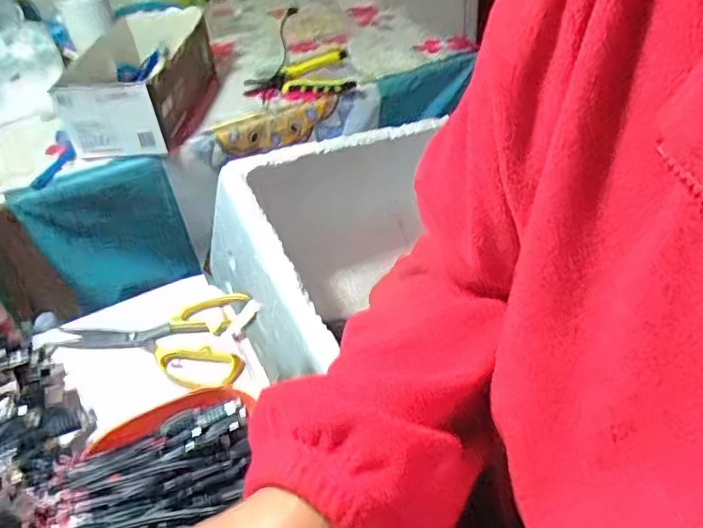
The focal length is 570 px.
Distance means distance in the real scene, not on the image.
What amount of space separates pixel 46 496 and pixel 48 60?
0.668m

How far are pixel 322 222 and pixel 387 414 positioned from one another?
528 millimetres

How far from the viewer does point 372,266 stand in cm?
88.4

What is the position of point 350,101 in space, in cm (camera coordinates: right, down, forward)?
(-0.1, -23.2, 81.2)

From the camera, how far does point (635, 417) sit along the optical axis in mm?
227

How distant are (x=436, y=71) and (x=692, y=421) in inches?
29.32

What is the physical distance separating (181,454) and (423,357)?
0.184 metres

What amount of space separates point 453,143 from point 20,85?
2.521 ft

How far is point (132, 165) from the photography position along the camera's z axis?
28.26 inches

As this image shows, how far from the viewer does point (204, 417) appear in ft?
1.324

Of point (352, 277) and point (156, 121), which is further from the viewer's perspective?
point (352, 277)

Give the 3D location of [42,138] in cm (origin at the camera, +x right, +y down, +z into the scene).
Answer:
(-44.6, -18.1, 81.7)

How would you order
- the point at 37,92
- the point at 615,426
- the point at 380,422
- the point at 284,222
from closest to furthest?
the point at 615,426 < the point at 380,422 < the point at 284,222 < the point at 37,92

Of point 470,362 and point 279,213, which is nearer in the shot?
point 470,362

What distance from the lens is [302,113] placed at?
790 mm

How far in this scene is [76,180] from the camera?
70.0cm

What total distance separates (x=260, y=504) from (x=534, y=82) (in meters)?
0.230

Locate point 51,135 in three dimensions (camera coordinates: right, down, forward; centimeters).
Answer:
(-43.2, -18.4, 81.5)

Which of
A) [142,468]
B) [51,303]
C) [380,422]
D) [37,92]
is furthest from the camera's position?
[51,303]

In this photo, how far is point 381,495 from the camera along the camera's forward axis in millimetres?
259

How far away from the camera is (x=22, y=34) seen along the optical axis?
0.753 m

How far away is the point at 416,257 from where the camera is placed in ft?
1.259

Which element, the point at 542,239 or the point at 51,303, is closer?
the point at 542,239
